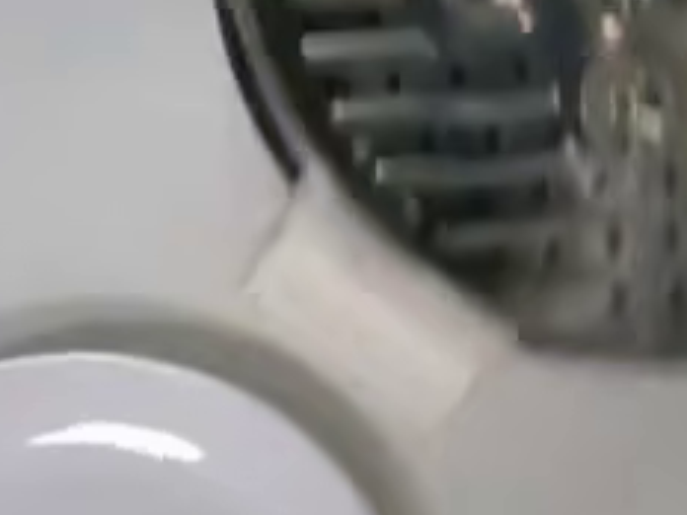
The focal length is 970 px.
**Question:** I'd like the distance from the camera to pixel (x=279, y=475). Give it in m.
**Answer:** 0.487 metres.

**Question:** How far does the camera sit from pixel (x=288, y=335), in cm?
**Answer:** 49.6 centimetres.

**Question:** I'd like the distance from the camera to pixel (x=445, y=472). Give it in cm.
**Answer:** 49.9 centimetres.

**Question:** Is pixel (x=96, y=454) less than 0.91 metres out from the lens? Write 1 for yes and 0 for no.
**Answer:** 1

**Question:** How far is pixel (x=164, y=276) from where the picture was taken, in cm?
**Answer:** 49.3 centimetres.

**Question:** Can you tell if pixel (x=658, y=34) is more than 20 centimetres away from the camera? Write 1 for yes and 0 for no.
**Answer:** 1

